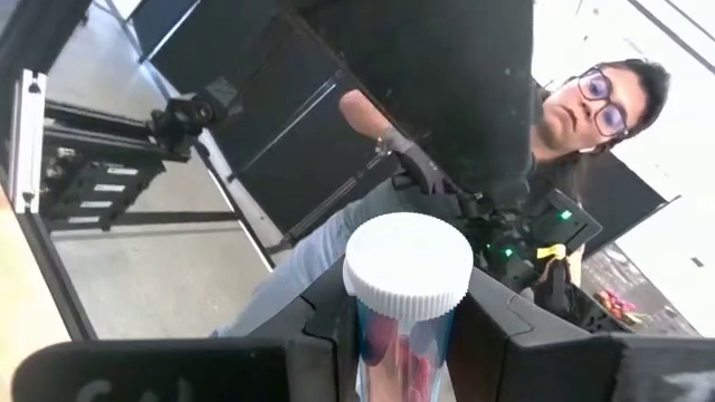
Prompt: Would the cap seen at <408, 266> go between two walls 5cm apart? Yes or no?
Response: yes

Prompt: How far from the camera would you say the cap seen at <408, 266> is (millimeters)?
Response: 72

